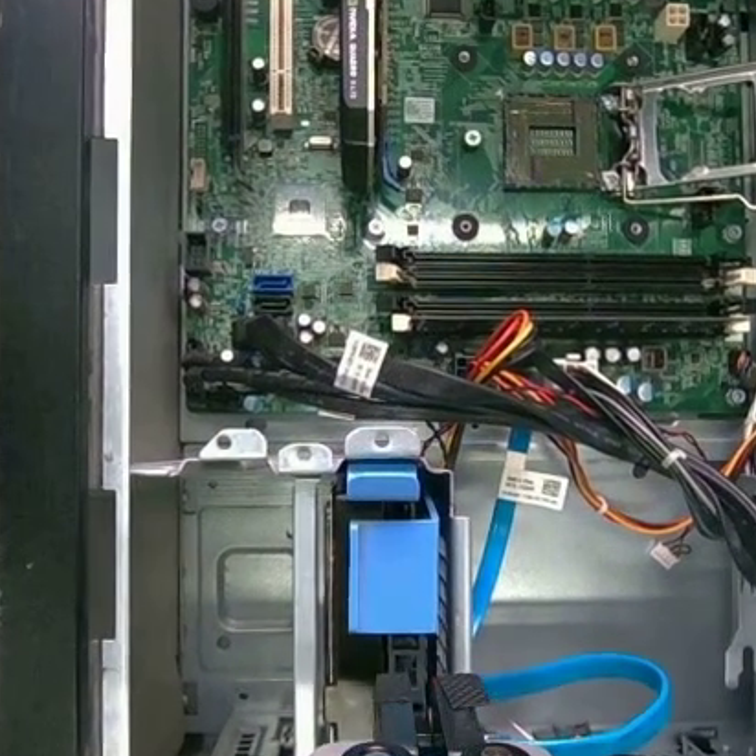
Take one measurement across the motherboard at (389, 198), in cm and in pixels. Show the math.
Actual size ≈ 22.6 cm
Opposite edges: (184, 198), (722, 198)
Apparent size = 722 − 184 = 538 px
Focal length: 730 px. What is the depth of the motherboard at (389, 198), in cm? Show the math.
Distance from the camera = focal length × actual size ÷ apparent size = 730 × 22.6 ÷ 538 = 30.7 cm
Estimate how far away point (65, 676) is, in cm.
14.8
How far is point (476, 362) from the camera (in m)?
0.258
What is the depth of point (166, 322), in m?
0.284
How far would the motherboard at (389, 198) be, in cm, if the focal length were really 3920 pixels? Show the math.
Distance from the camera = focal length × actual size ÷ apparent size = 3920 × 22.6 ÷ 538 = 164.7 cm
